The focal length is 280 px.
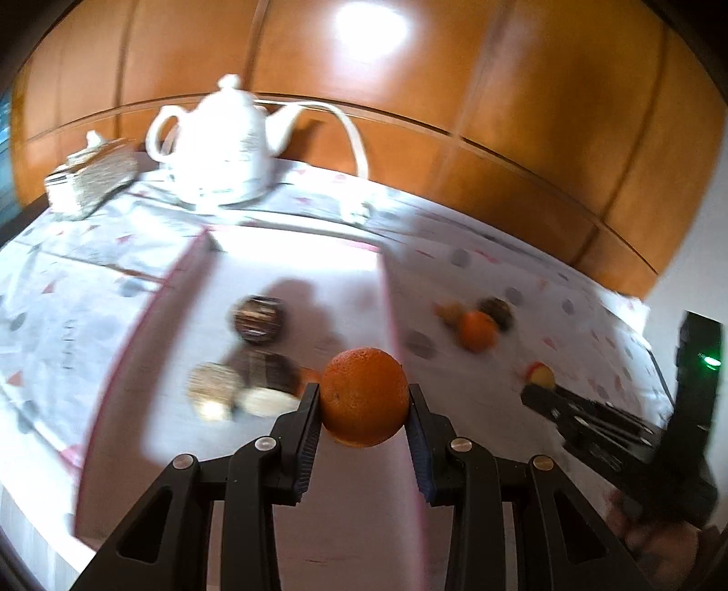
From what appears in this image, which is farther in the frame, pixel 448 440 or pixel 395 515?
pixel 395 515

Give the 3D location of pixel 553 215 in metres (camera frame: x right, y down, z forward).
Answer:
(0.397, -0.209, 0.450)

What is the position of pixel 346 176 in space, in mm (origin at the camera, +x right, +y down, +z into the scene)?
(-25, -239, 432)

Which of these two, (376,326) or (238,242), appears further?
(238,242)

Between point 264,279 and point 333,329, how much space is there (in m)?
0.09

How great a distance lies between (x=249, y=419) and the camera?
15.9 cm

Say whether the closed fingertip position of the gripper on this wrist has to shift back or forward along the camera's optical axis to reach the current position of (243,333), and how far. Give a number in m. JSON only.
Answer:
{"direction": "forward", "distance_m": 0.056}

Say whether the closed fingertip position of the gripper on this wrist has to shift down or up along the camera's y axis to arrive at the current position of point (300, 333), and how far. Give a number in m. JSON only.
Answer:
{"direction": "up", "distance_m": 0.022}

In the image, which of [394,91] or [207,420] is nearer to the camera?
[207,420]

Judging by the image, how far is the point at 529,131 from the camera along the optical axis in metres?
0.35

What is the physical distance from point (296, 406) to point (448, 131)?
476 millimetres

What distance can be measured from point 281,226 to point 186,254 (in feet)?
0.42

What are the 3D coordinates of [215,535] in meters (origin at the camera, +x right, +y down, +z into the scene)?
(-0.081, 0.121, 0.102)

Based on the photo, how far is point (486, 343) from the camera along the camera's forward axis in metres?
0.25

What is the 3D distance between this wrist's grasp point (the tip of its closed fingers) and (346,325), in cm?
11.0

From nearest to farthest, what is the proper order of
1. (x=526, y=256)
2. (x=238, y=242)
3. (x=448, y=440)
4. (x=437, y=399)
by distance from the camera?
(x=448, y=440) → (x=437, y=399) → (x=238, y=242) → (x=526, y=256)

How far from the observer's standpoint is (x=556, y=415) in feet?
0.49

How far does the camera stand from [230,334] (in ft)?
0.66

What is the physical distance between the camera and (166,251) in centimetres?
25.0

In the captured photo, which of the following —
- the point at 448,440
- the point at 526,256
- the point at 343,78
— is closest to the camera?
the point at 448,440

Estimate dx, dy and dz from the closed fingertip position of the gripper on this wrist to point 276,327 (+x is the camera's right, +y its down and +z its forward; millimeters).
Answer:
(-61, -27, 63)

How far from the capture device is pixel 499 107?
33.2cm

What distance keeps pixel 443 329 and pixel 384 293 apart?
0.255 ft

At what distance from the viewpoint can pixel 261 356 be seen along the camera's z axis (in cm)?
15.5

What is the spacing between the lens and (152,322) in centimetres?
16.9

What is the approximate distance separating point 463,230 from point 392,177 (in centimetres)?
15.7

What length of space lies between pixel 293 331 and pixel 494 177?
17.85 inches
